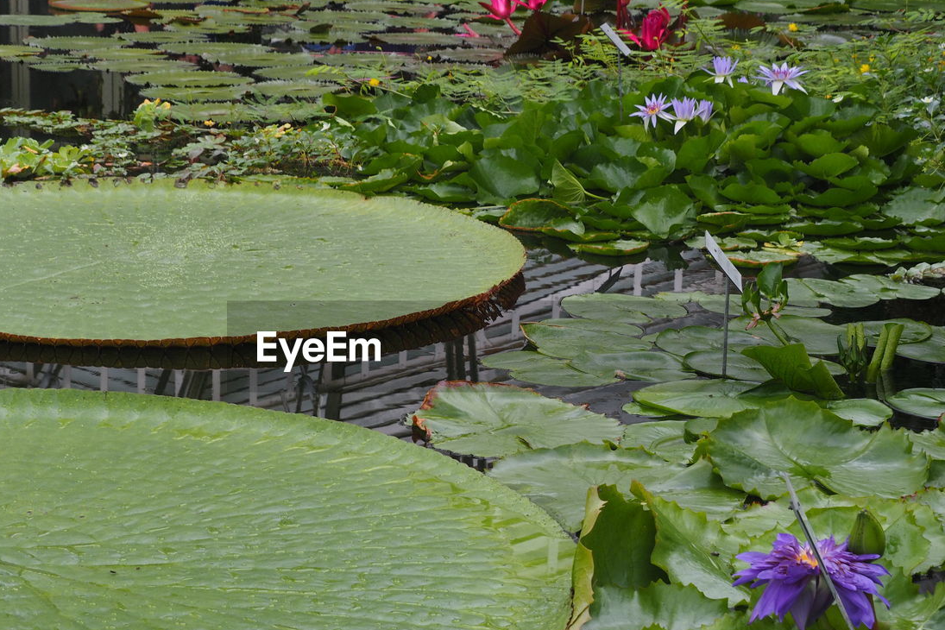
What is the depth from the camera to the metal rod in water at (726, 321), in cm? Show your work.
Opposite edges: (727, 276), (723, 377)
Real span across the line of sight: about 13.0 cm
Span in the image = sqrt((727 - 723)^2 + (377 - 276)^2) = 101 px
Focal length: about 3240 px
Depth = focal length * real span / span in the image = 3240 * 13.0 / 101 = 417.0 cm
